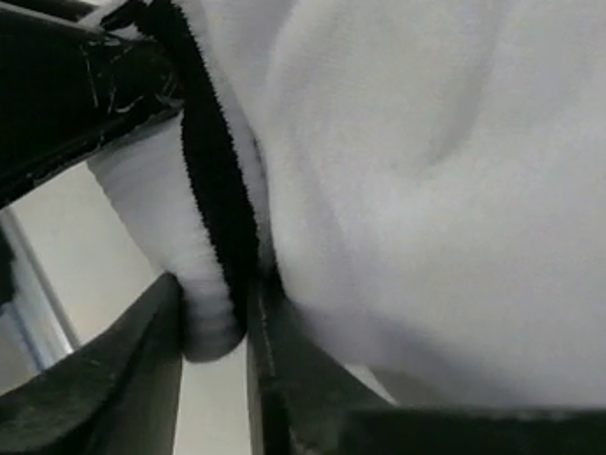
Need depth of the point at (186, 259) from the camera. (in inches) It's roughly 5.5 inches from the lens.
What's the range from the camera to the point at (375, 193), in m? 0.123 meters from the camera.
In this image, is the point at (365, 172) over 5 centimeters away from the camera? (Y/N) Y
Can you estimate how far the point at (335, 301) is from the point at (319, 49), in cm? ~4.7 centimeters
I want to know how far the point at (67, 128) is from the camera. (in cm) About 13.0 centimeters from the camera.
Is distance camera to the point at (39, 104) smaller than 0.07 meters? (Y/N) N
